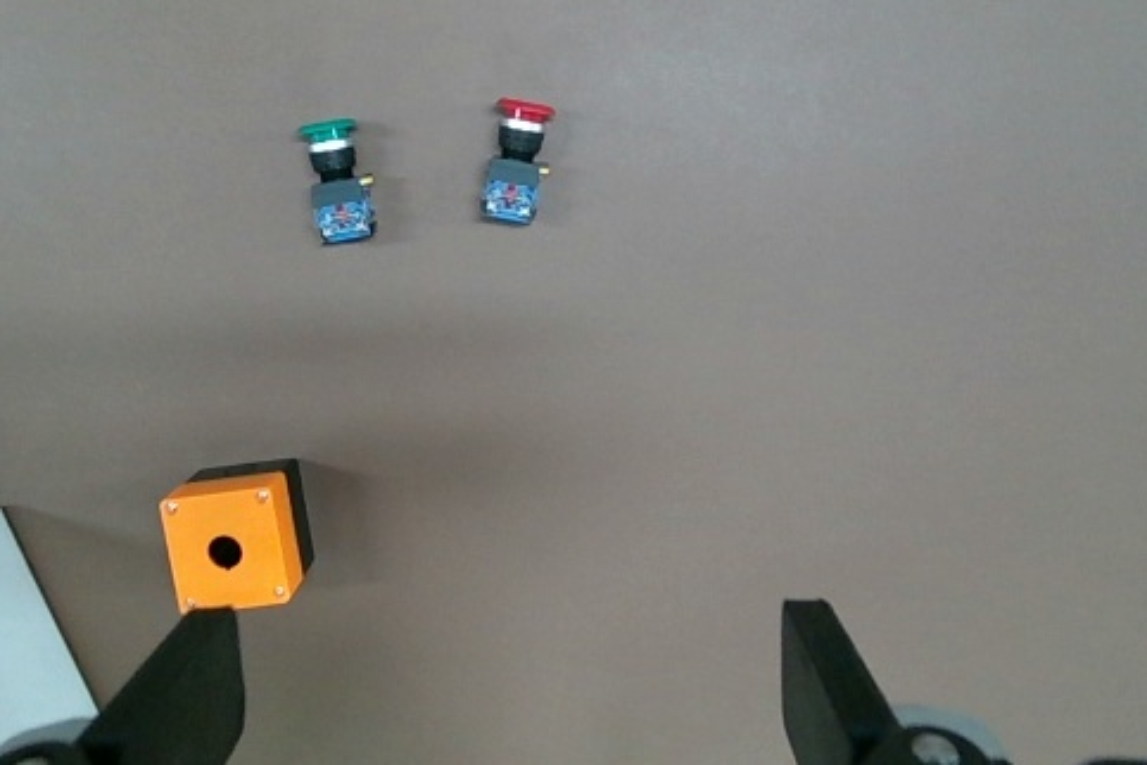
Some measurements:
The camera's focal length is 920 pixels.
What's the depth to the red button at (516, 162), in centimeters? 59.2cm, roughly.
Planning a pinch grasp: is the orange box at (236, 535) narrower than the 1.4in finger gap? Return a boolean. false
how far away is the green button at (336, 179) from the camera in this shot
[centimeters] The depth is 59.6cm.
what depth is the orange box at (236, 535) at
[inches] 22.7in.
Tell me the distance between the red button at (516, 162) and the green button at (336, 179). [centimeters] Around 11.8cm, point to point.
